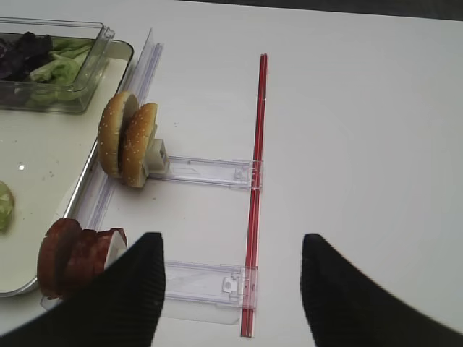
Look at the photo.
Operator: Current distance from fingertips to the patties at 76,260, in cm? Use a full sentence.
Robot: The distance from the fingertips to the patties at 76,260 is 21.6 centimeters.
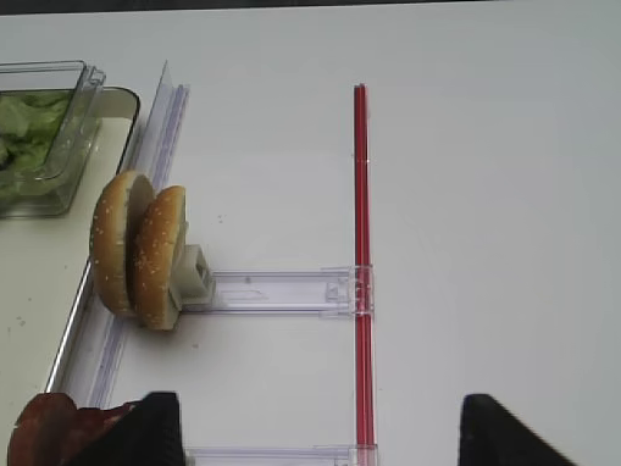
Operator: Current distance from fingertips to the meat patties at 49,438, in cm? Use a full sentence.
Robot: The distance from the fingertips to the meat patties at 49,438 is 22.4 centimeters.
